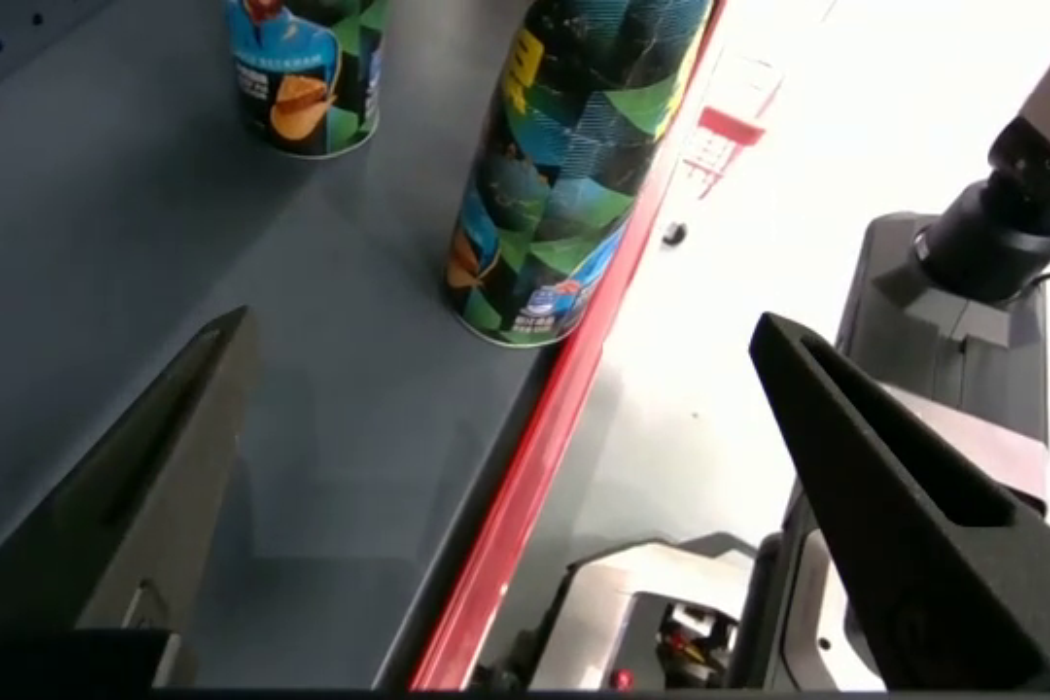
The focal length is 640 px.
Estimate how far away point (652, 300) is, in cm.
150.3
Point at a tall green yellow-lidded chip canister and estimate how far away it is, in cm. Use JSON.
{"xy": [570, 175], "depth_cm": 20.5}
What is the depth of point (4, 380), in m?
0.23
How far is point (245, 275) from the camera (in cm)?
26.1
